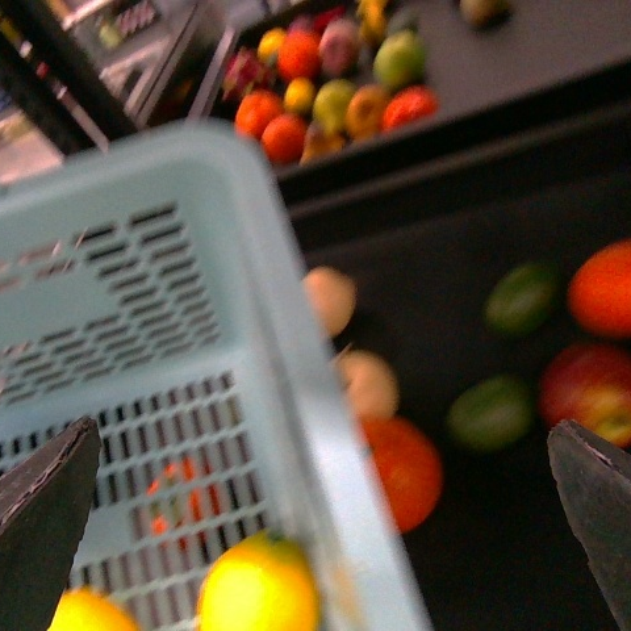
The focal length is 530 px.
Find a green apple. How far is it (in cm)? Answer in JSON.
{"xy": [334, 97], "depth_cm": 89.1}
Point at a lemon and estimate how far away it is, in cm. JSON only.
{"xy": [258, 588], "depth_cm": 27.0}
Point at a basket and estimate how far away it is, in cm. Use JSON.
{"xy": [117, 288], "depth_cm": 29.0}
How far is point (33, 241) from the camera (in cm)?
23.6
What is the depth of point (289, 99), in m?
0.956
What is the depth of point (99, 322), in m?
0.310
